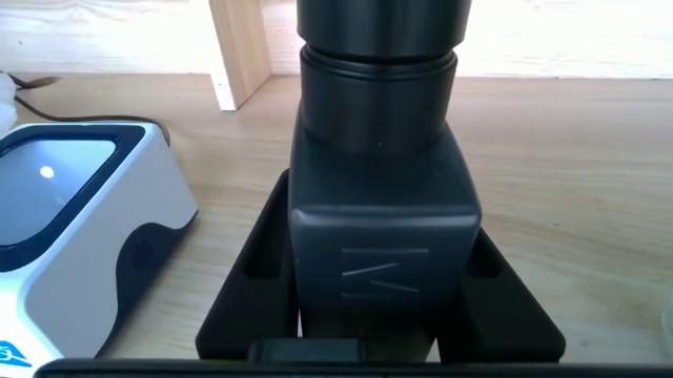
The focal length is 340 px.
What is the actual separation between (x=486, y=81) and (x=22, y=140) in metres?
0.362

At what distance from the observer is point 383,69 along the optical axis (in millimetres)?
64

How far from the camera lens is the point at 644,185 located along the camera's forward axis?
0.227 metres

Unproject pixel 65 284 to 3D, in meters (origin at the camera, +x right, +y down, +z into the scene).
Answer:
(-0.105, 0.037, 0.132)

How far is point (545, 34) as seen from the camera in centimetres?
30.9

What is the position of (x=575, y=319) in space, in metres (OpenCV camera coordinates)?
(0.115, 0.063, 0.162)

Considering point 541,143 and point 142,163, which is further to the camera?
point 541,143

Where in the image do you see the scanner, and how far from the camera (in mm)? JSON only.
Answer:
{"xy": [73, 219], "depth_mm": 138}

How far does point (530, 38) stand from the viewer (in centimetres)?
31.5

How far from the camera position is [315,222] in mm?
65

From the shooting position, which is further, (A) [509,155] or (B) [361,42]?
(A) [509,155]

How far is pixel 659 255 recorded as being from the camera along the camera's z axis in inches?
7.33

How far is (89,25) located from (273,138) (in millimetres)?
325

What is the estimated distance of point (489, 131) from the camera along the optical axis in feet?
0.917

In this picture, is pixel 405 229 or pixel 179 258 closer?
pixel 405 229

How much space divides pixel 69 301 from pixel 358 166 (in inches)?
5.32

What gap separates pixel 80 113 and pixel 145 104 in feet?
0.238

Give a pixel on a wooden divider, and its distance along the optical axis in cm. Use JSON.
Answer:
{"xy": [242, 47], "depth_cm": 34.2}

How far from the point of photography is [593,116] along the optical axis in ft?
0.930
